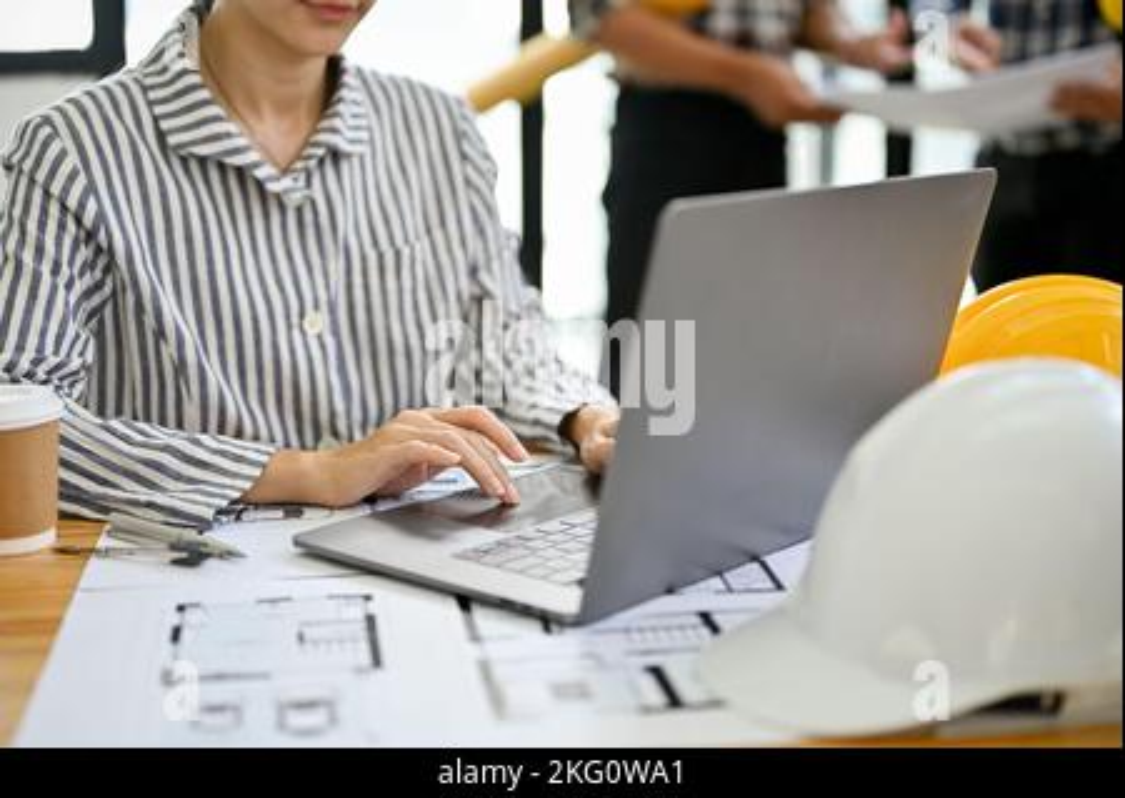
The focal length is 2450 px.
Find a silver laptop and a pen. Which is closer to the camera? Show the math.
Silver laptop: at (756, 401), depth ≈ 154.5 cm
Pen: at (168, 536), depth ≈ 172.2 cm
Compare the depths: 154.5 < 172.2
Closer: silver laptop
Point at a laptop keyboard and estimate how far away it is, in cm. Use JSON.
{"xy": [543, 551], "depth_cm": 166.1}
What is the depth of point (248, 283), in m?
2.082
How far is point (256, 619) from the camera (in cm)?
155.6
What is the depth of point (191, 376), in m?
2.055
